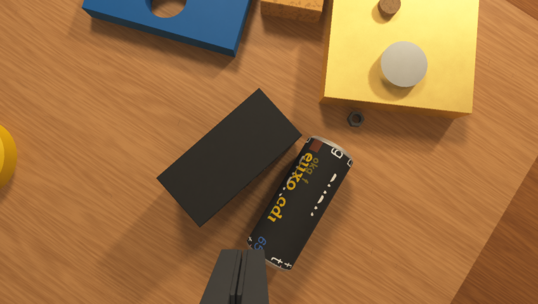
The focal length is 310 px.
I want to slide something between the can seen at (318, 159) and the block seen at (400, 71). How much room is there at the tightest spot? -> Roughly 4.3 centimetres
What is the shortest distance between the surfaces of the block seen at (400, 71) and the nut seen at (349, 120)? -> Roughly 0.6 centimetres
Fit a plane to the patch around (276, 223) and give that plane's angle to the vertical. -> Roughly 64 deg
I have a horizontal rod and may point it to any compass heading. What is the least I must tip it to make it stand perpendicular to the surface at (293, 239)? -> Roughly 69 deg
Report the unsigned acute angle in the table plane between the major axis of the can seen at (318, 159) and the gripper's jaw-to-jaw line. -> Roughly 59 deg
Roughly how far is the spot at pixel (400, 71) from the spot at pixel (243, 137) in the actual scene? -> Roughly 17.8 centimetres
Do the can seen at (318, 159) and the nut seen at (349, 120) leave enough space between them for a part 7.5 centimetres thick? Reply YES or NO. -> NO
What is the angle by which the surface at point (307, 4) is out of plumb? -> Roughly 90 deg
